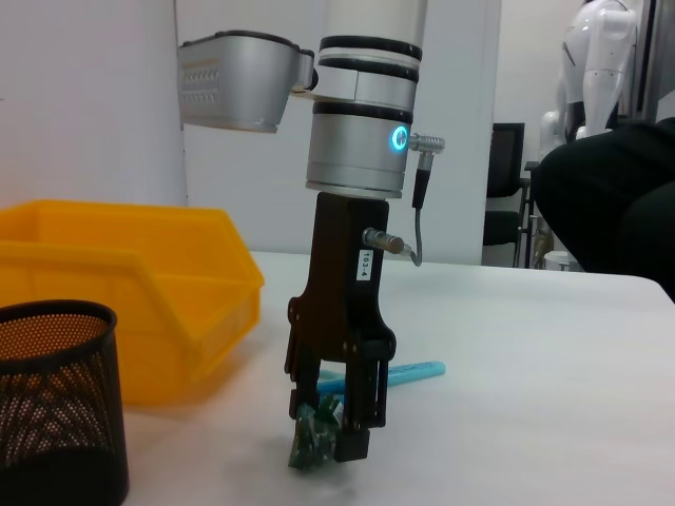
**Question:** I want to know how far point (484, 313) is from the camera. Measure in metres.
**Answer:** Roughly 0.642 metres.

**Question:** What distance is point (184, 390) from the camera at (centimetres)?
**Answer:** Roughly 44.4 centimetres.

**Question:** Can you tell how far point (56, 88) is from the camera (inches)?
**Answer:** Roughly 24.0 inches.

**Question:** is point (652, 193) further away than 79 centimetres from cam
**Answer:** Yes.

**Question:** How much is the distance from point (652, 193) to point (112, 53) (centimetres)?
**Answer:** Roughly 80.3 centimetres.

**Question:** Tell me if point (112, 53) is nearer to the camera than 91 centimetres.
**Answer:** Yes.

